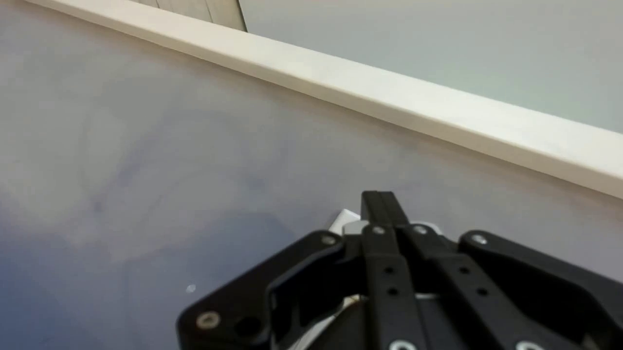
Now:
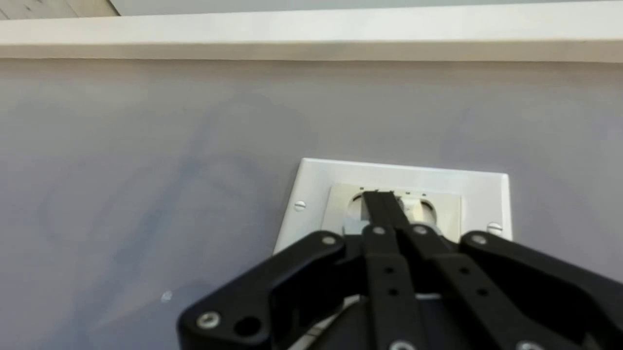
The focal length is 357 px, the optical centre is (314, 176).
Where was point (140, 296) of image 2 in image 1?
[173, 278]
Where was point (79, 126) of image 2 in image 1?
[175, 115]
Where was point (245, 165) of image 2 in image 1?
[294, 197]
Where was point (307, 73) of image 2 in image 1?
[376, 131]
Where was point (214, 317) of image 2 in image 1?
on the gripper
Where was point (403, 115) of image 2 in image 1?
[449, 200]
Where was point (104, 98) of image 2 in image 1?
[202, 98]
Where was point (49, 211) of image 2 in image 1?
[130, 180]
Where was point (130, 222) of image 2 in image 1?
[186, 212]
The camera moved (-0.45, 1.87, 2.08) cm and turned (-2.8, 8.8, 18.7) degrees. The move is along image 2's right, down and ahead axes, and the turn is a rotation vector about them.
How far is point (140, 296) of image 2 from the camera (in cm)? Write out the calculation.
In image 1: (173, 278)
Lens distortion: small
Without the rotation = (173, 278) rotated by (2.8, -8.8, -18.7) degrees = (150, 317)
Disparity in y = 317 - 296 = 21 px
Pixels from centre = 317 - 176 = 141 px
Depth = (focal length · move down - pixels from centre · move ahead) / disparity = (357 · 1.87 - 141 · 2.08) / 21 = (667.59 - 293.28) / 21 = 374.31 / 21 = 17.8 cm
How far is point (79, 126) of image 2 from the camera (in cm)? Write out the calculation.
In image 1: (175, 115)
Lens distortion: small
Without the rotation = (175, 115) rotated by (2.8, -8.8, -18.7) degrees = (90, 153)
Disparity in y = 153 - 126 = 27 px
Pixels from centre = 153 - 176 = -23 px
Depth = (focal length · move down - pixels from centre · move ahead) / disparity = (357 · 1.87 - (-23) · 2.08) / 27 = (667.59 - (-47.84)) / 27 = 715.43 / 27 = 26.5 cm
